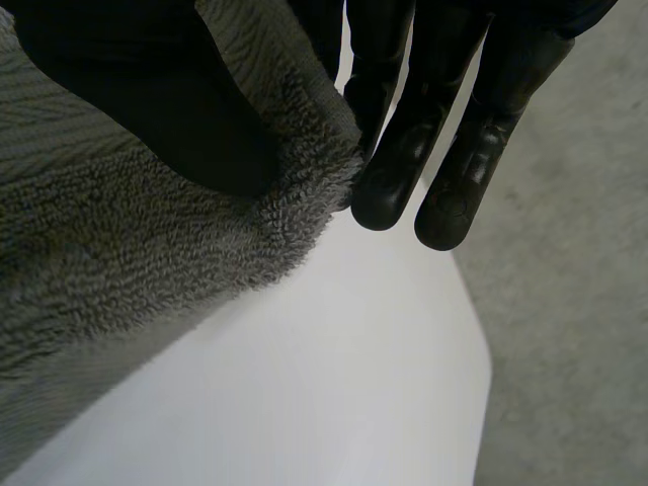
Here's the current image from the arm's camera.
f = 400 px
(1) is the spot at pixel (x=544, y=289) further away than 1 m from cam
Solution: No
(2) Say the depth of the spot at pixel (x=598, y=56).
Solution: Approx. 0.459 m
(3) Could you check if the spot at pixel (x=569, y=320) is closer to the camera than 1 m?
Solution: Yes
(4) Which of the spot at pixel (x=529, y=303) and the spot at pixel (x=555, y=78) is the camera farther from?
Solution: The spot at pixel (x=529, y=303)
(5) At what distance from the camera does the spot at pixel (x=575, y=131) appear?
Solution: Approx. 0.490 m
(6) How far is the spot at pixel (x=566, y=304) from me, looking through this camera?
Solution: Approx. 0.552 m
